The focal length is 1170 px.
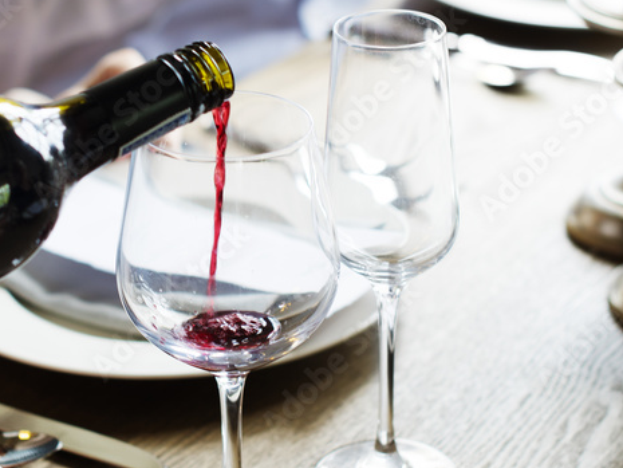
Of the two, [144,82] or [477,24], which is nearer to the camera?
[144,82]

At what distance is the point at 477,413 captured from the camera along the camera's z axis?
75cm

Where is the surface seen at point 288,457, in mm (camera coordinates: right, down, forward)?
(-14, 134, 711)

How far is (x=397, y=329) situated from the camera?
33.1 inches

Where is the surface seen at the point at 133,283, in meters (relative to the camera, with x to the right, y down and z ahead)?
(-0.09, 0.02, 0.58)

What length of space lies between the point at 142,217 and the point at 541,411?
32cm

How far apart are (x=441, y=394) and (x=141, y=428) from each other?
0.19m

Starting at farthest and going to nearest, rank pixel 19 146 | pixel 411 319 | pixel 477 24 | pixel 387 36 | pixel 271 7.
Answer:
pixel 271 7
pixel 477 24
pixel 411 319
pixel 387 36
pixel 19 146

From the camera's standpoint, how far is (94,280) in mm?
832

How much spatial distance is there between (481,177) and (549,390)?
1.04 ft

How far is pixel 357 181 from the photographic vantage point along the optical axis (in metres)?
0.67

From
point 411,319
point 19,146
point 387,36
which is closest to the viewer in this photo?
point 19,146

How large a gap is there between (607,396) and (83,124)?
397 millimetres

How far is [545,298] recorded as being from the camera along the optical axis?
881mm

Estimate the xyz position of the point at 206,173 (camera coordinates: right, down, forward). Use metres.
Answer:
(-0.05, -0.03, 0.55)

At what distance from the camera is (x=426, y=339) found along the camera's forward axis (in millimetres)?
827

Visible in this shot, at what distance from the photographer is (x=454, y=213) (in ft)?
2.13

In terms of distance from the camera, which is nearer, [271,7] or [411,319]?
[411,319]

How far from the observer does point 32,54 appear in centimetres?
160

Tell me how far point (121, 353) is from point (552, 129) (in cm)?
55

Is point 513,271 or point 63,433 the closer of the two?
point 63,433

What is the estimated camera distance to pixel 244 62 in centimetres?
178

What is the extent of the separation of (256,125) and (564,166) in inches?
20.5
